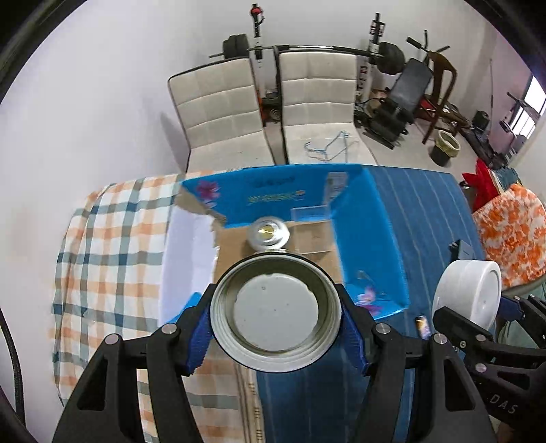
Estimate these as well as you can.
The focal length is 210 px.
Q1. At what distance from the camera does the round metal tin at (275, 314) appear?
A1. 96 millimetres

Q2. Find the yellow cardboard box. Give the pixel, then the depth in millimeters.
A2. not visible

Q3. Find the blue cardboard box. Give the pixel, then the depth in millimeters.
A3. (371, 245), 293 millimetres

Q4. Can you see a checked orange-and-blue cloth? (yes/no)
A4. yes

